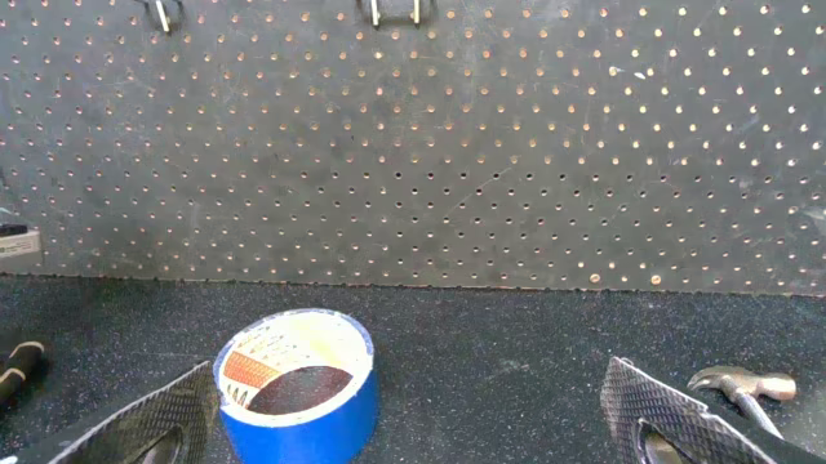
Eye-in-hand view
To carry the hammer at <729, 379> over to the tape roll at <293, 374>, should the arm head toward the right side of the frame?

no

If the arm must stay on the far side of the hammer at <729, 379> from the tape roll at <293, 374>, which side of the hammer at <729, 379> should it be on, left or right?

right

